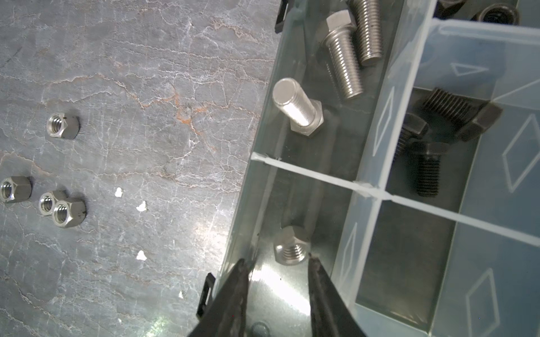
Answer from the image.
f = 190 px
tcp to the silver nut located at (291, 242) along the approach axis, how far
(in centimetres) About 3.1 centimeters.
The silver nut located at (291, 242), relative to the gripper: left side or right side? Confirmed: right.
